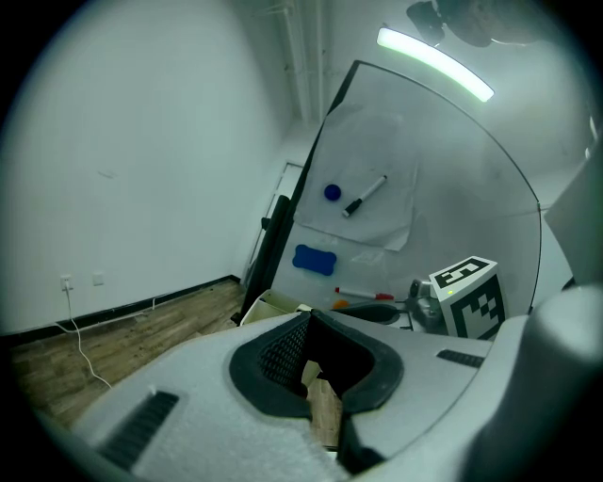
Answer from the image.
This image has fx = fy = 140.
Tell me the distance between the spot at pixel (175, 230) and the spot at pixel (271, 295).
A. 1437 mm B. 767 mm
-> A
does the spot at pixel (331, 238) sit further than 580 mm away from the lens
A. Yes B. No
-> B
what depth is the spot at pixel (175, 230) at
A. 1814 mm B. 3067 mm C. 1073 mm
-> C
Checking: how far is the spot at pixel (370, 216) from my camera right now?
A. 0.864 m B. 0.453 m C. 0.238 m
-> C
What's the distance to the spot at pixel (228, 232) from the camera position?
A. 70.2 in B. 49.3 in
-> A
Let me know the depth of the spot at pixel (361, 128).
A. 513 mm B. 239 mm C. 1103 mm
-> B
